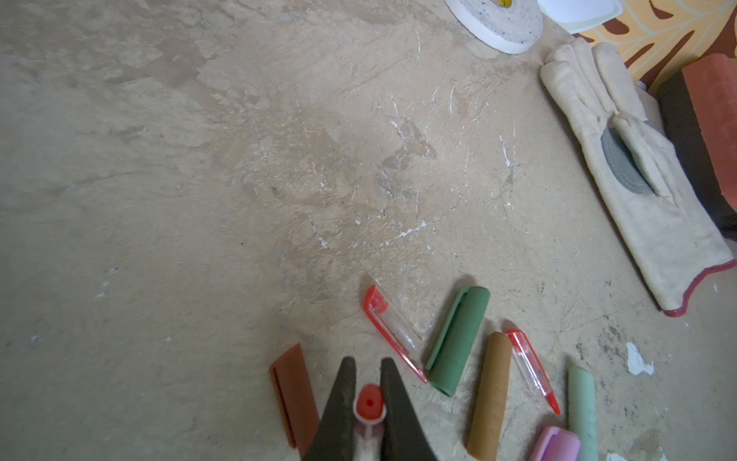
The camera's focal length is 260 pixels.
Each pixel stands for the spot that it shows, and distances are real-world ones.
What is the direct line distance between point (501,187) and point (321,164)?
0.133 metres
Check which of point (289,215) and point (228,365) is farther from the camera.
point (289,215)
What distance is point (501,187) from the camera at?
0.191 metres
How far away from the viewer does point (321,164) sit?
0.147 metres
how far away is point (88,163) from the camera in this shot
0.110 metres
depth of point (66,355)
0.092 metres
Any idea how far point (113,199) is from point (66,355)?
0.057 metres
